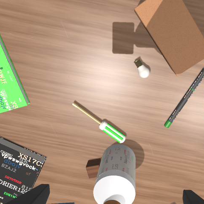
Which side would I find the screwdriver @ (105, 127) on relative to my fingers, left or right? left
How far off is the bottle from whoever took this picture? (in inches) 14.4
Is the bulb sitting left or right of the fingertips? right
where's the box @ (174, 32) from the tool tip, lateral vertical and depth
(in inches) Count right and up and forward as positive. +2.6, +3.8, +8.6
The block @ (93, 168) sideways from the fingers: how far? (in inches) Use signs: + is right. -2.7
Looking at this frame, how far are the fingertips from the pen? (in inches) 11.5
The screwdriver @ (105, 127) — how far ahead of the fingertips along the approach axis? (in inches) 10.5
